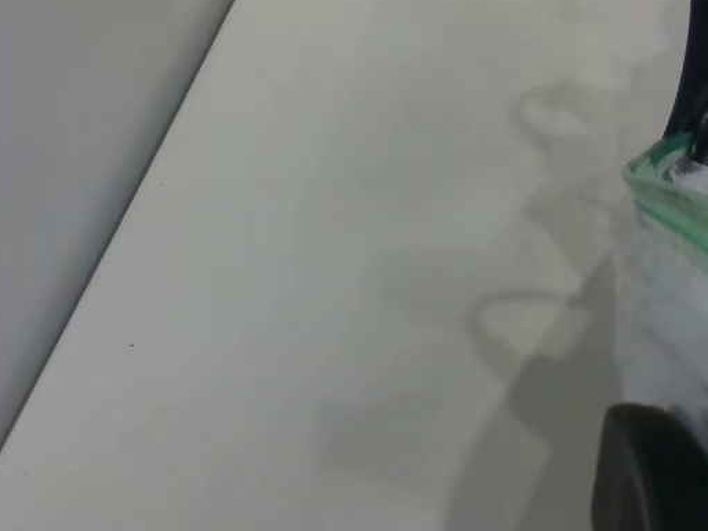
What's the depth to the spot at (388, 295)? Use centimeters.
41.0 cm.
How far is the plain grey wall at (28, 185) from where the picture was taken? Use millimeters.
430 mm or so.
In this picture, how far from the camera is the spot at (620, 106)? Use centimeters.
Depth: 46.0 cm.
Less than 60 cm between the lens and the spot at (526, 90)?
Yes.
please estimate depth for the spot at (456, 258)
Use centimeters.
That's 42.2 cm.
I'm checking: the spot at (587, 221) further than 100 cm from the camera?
No.
